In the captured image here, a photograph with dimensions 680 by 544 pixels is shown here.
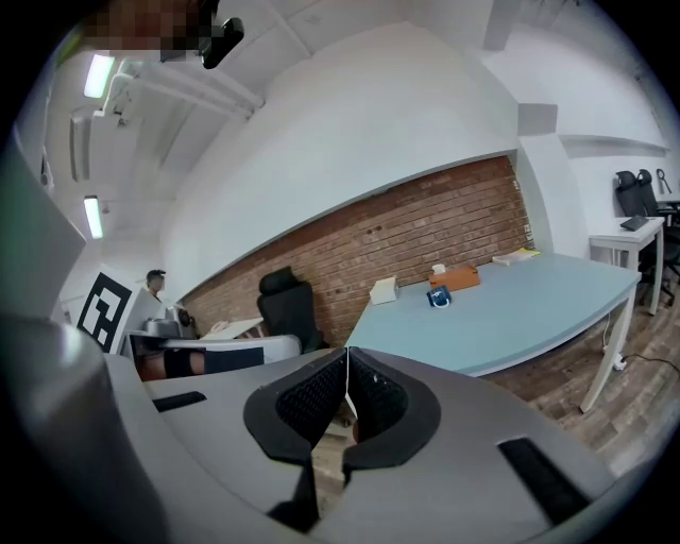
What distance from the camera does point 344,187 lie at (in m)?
0.97

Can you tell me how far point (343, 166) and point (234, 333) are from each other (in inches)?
69.51

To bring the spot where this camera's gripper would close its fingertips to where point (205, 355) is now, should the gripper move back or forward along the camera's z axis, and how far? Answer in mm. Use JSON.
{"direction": "back", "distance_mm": 27}

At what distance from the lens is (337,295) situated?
1.29 metres

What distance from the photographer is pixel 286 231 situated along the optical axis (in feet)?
3.90

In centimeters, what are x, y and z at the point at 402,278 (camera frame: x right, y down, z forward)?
(39.3, 4.7, 109.2)

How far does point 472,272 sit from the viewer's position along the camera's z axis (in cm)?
66.1

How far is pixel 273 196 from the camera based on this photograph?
115.3cm

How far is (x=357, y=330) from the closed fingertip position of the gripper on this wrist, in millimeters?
626

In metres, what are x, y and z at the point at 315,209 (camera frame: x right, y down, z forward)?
(-0.214, -0.433, 1.065)

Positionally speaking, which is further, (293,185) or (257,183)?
(257,183)

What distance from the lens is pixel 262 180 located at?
1.16 meters

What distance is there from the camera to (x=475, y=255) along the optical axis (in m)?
0.90

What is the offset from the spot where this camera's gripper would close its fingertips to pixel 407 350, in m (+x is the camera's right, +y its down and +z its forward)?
(0.199, 0.190, 0.350)

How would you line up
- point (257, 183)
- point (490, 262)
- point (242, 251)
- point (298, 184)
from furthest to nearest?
point (242, 251), point (257, 183), point (298, 184), point (490, 262)

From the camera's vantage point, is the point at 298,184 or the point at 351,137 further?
the point at 298,184

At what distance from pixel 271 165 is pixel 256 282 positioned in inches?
45.15

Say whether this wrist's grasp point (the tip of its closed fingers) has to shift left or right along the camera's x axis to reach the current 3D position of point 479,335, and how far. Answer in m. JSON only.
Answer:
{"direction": "right", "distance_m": 0.396}

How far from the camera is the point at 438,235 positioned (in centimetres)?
96.1

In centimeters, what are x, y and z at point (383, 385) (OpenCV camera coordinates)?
(1.8, 5.3, 6.6)

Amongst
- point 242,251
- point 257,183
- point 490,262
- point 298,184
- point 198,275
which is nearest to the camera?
point 490,262

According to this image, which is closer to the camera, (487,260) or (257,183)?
(487,260)

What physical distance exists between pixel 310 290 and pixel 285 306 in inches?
10.02

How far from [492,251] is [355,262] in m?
0.97

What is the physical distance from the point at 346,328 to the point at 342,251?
2.125ft

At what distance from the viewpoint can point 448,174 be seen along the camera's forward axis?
33.76 inches

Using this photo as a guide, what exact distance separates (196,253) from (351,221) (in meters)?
2.21
